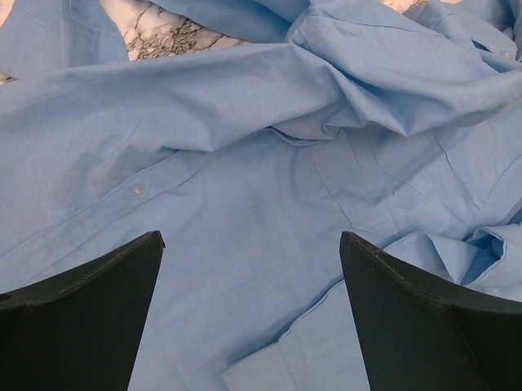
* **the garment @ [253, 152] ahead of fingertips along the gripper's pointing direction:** 15 cm
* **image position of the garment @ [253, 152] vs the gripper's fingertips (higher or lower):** higher
